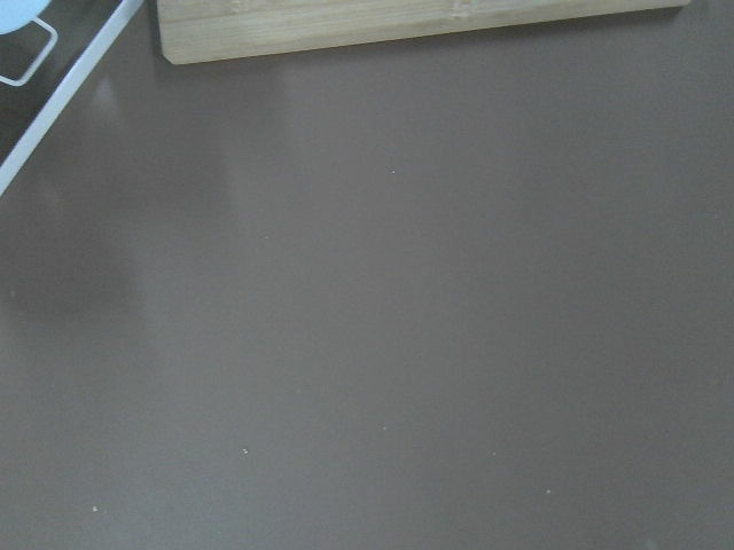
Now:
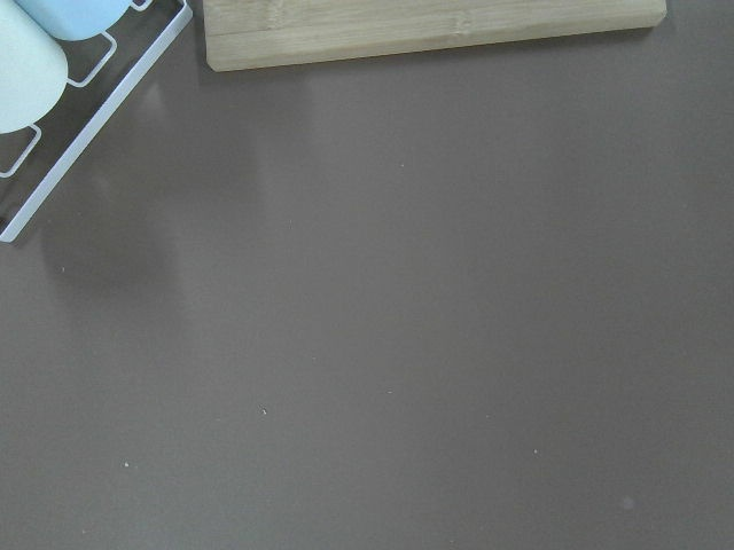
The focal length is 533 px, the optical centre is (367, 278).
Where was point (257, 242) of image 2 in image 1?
[229, 261]
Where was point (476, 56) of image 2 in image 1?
[476, 42]
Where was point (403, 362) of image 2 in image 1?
[395, 394]
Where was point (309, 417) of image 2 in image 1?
[292, 455]
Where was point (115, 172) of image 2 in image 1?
[64, 183]
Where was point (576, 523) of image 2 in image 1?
out of view
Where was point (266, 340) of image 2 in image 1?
[243, 372]
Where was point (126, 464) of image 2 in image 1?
[95, 509]
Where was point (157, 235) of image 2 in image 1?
[116, 255]
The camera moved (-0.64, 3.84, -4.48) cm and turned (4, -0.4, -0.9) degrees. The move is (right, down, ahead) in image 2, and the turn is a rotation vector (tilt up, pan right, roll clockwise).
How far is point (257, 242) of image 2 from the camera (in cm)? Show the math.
In image 1: (229, 261)
Lens distortion: small
Without the rotation = (229, 261) rotated by (-4, 0.4, 0.9) degrees = (233, 296)
Disparity in y = 296 - 242 = 54 px
Pixels from centre = 296 - 278 = 18 px
Depth = (focal length * move down - pixels from centre * move ahead) / disparity = (533 * 3.84 - 18 * (-4.48)) / 54 = (2046.72 - (-80.64)) / 54 = 2127.36 / 54 = 39.4 cm
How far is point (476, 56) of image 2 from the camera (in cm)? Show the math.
In image 1: (476, 42)
Lens distortion: small
Without the rotation = (476, 42) rotated by (-4, 0.4, 0.9) degrees = (480, 87)
Disparity in y = 87 - 56 = 31 px
Pixels from centre = 87 - 278 = -191 px
Depth = (focal length * move down - pixels from centre * move ahead) / disparity = (533 * 3.84 - (-191) * (-4.48)) / 31 = (2046.72 - 855.68) / 31 = 1191.04 / 31 = 38.4 cm
